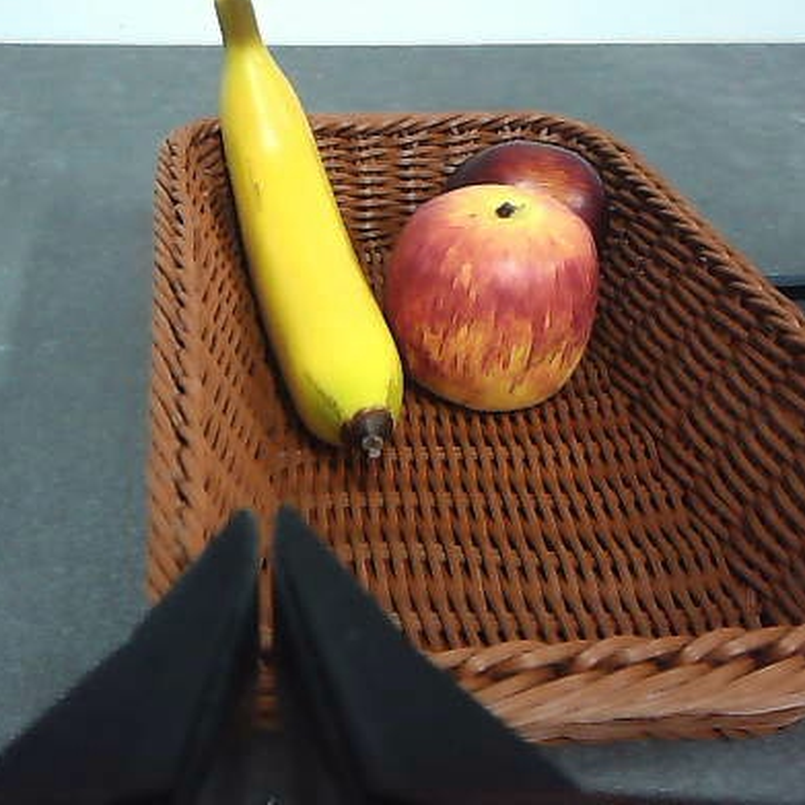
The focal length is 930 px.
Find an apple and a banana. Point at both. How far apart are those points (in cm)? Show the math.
Apple: pixel (495, 293), depth ≈ 29.0 cm
Banana: pixel (305, 260), depth ≈ 32.2 cm
Gap in the image plane ≈ 5.9 cm
Depth gap = 32.2 − 29.0 = 3.2 cm
Distance = √(gap in the image plane² + depth gap²) = √(5.9² + 3.2²) = 6.7 cm
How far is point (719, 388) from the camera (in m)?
0.293
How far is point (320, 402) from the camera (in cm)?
27.8
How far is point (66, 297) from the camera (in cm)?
40.4
